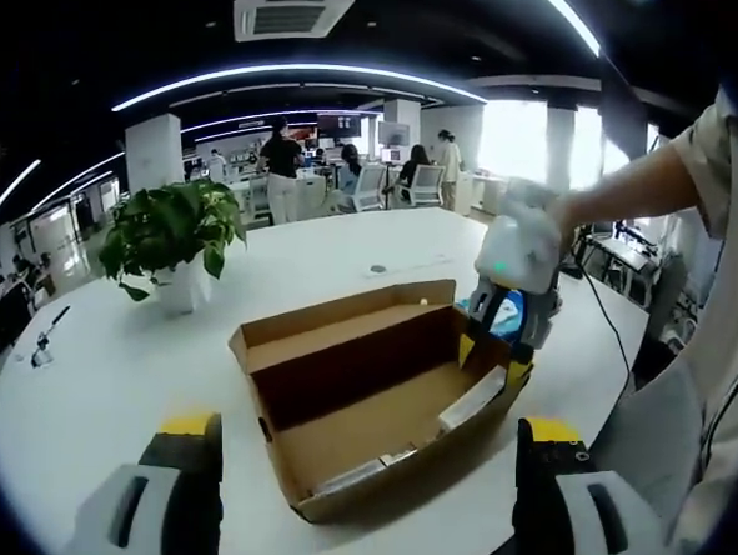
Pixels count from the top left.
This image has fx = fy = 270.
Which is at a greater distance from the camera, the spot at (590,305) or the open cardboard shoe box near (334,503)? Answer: That would be the spot at (590,305).
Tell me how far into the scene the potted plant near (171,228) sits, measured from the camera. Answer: Roughly 14.1 inches.
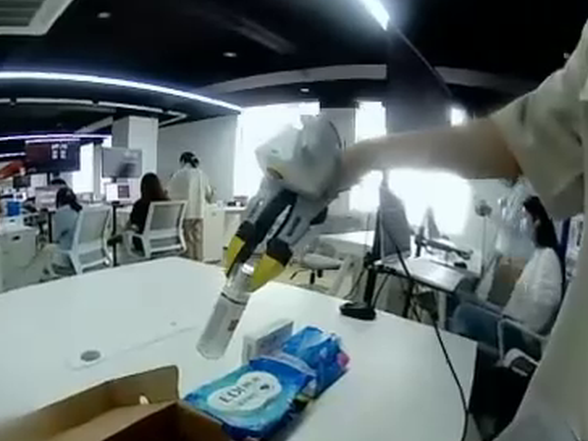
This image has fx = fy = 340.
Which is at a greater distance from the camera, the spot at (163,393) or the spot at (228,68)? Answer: That would be the spot at (228,68).
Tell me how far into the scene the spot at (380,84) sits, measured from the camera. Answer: Roughly 169.9 inches.
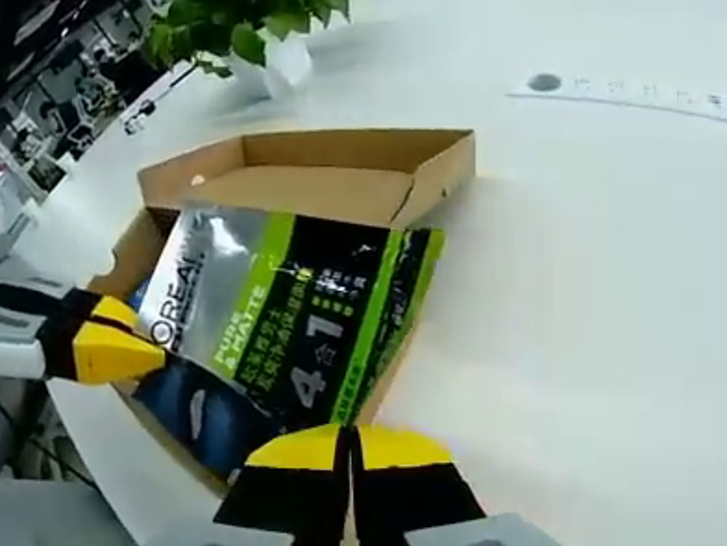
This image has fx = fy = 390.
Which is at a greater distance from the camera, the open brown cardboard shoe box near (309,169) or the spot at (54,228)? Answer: That would be the spot at (54,228).
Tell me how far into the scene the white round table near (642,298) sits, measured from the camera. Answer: Roughly 8.3 inches.
